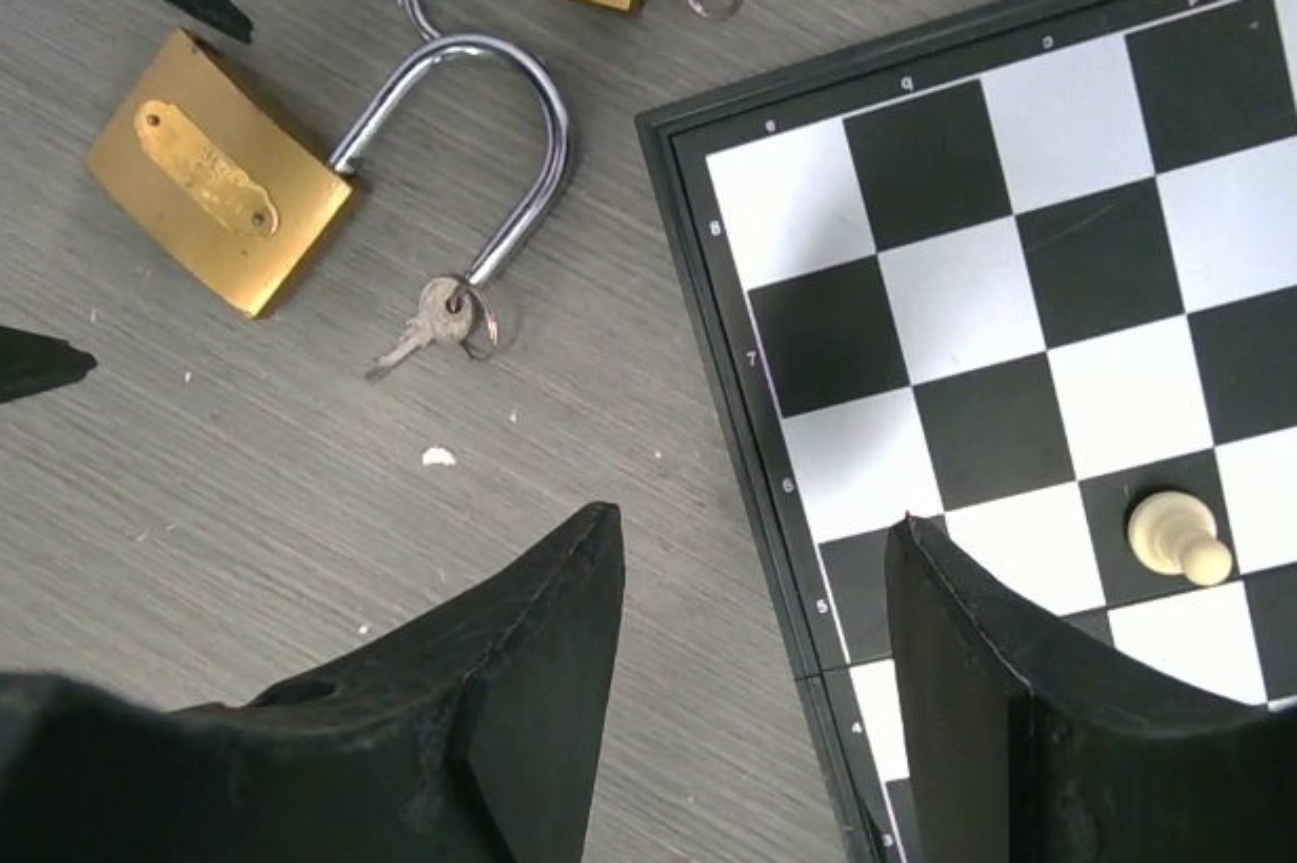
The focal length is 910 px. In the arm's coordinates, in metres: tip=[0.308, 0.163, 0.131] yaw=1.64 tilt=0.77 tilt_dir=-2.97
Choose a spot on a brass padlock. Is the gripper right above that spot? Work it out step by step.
Brass padlock: at (198, 161)
Spot straight below the gripper: (795, 446)
Error right in the image ~ -0.167 m
Error up in the image ~ 0.078 m
Image right, in the arm's axes = (cos(yaw), sin(yaw)) = (cos(1.64), sin(1.64)) = (-0.069, 0.998)
Image up, in the arm's axes = (-sin(yaw), cos(yaw)) = (-0.998, -0.069)
Move = error right * image right + error up * image up = -0.167 * (-0.069, 0.998) + 0.078 * (-0.998, -0.069) = (-0.066, -0.172) m
Goal = tip + move = (0.308, 0.163) + (-0.066, -0.172) = (0.242, -0.009) m
Length of the move = sqrt((-0.066)**2 + (-0.172)**2) = 0.184 m
Lined up (within 0.02 m)? 0.184 >= 0.02, so no
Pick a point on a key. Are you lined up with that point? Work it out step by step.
Key: at (434, 327)
Spot straight below the gripper: (795, 446)
Error right in the image ~ -0.108 m
Error up in the image ~ 0.032 m
Image right, in the arm's axes = (cos(yaw), sin(yaw)) = (cos(1.64), sin(1.64)) = (-0.069, 0.998)
Image up, in the arm's axes = (-sin(yaw), cos(yaw)) = (-0.998, -0.069)
Move = error right * image right + error up * image up = -0.108 * (-0.069, 0.998) + 0.032 * (-0.998, -0.069) = (-0.024, -0.110) m
Goal = tip + move = (0.308, 0.163) + (-0.024, -0.110) = (0.284, 0.053) m
Length of the move = sqrt((-0.024)**2 + (-0.110)**2) = 0.113 m
Lined up (within 0.02 m)? 0.113 >= 0.02, so no
